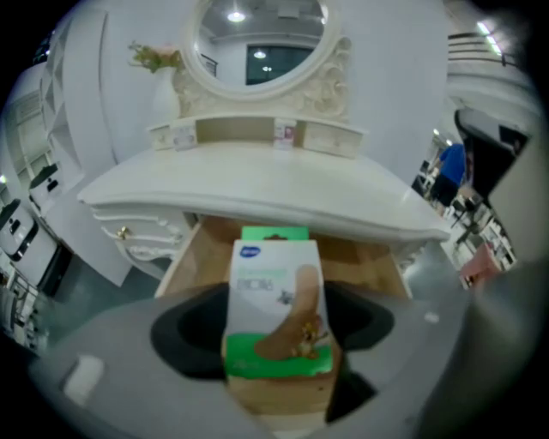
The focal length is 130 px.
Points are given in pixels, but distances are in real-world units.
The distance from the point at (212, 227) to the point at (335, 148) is thirty-seven centimetres.
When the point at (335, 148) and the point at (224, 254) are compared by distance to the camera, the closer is the point at (224, 254).
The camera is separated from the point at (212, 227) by twenty-one centimetres.
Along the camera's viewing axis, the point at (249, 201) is thirteen centimetres out.
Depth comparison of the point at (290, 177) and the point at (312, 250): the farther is the point at (290, 177).
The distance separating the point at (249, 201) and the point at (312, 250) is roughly eight centimetres.
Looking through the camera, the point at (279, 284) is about eight centimetres away.
